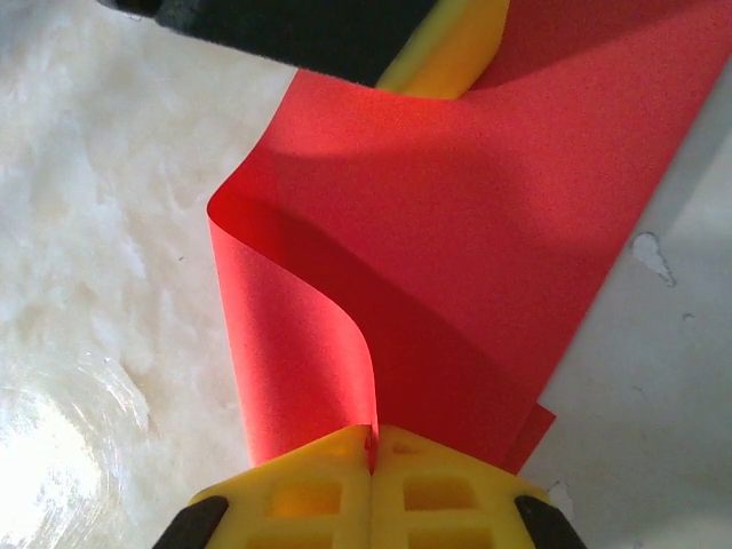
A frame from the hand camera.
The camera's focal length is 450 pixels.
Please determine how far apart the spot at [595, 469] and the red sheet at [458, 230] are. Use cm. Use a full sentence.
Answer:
A straight line from the spot at [595, 469] to the red sheet at [458, 230] would be 5.8 centimeters long.
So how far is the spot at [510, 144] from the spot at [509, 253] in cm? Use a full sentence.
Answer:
The distance from the spot at [510, 144] to the spot at [509, 253] is 2.5 centimeters.
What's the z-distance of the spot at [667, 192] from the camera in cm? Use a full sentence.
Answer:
The range from the camera to the spot at [667, 192] is 9.2 centimeters.
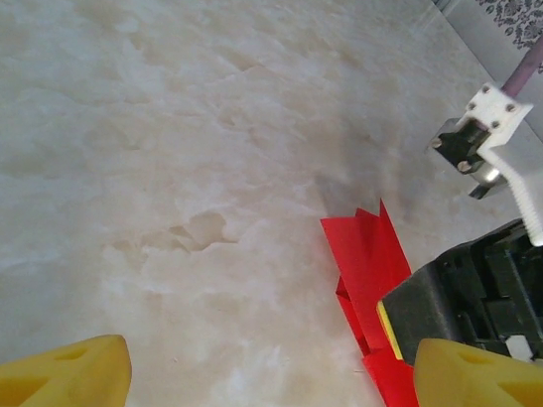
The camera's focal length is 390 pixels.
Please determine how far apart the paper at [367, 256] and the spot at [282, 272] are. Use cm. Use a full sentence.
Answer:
A straight line from the paper at [367, 256] to the spot at [282, 272] would be 7.3 centimeters long.
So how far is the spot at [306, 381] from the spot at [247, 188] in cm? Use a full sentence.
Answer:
The distance from the spot at [306, 381] to the spot at [247, 188] is 14.1 centimeters.
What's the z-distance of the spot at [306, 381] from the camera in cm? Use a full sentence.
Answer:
The range from the camera to the spot at [306, 381] is 23.3 centimeters.
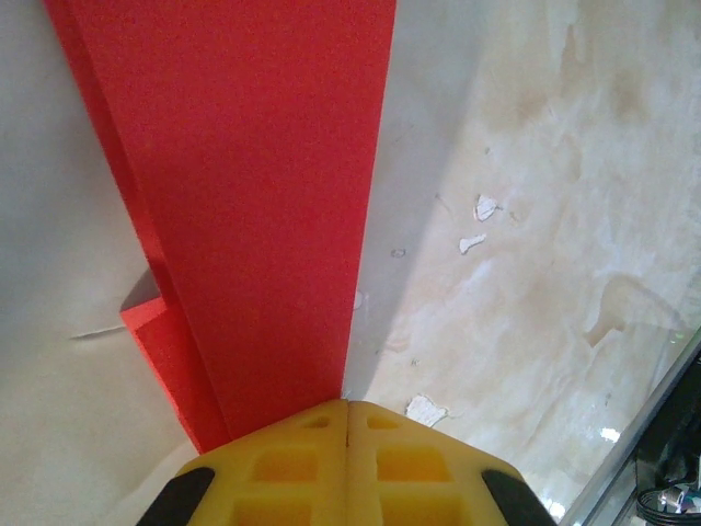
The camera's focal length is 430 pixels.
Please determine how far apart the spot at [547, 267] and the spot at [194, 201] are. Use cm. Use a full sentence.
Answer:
A straight line from the spot at [547, 267] to the spot at [194, 201] would be 11.3 centimeters long.
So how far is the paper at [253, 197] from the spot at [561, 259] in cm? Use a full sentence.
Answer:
The distance from the paper at [253, 197] to the spot at [561, 259] is 11.2 centimeters.
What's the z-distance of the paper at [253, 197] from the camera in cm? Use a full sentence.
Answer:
The range from the camera to the paper at [253, 197] is 7.0 centimeters.
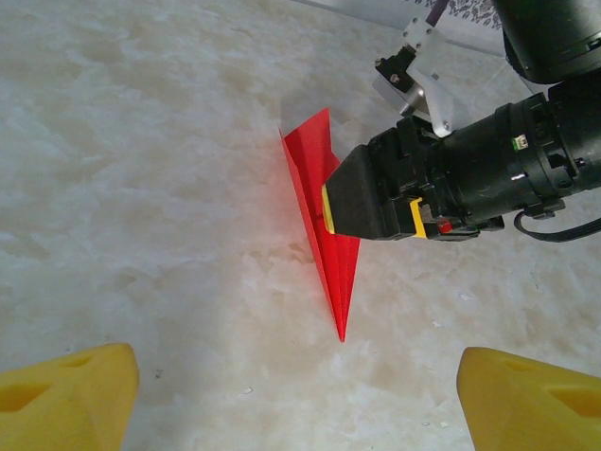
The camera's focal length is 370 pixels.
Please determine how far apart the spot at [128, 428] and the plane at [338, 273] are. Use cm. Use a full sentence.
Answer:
A straight line from the spot at [128, 428] to the plane at [338, 273] would be 17.5 centimeters long.
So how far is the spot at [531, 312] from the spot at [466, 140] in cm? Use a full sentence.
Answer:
The distance from the spot at [531, 312] to the spot at [466, 140] is 26.6 centimeters.
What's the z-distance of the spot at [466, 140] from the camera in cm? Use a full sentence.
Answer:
The range from the camera to the spot at [466, 140] is 20.9 centimeters.
